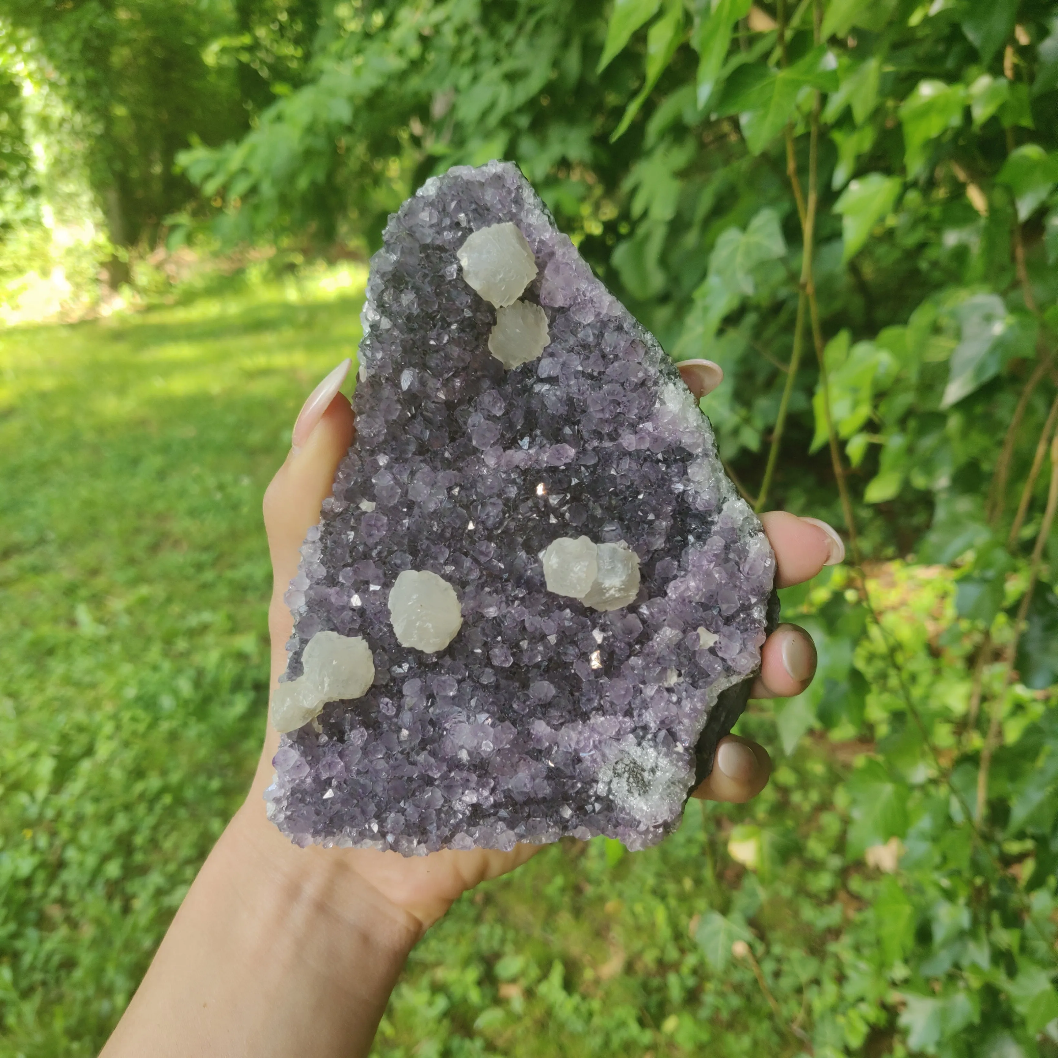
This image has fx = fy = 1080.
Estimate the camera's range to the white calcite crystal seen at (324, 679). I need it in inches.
Its depth is about 9 inches.
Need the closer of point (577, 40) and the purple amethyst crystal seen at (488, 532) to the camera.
The nearer one is the purple amethyst crystal seen at (488, 532).
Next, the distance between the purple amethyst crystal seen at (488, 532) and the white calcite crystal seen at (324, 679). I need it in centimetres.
5 centimetres
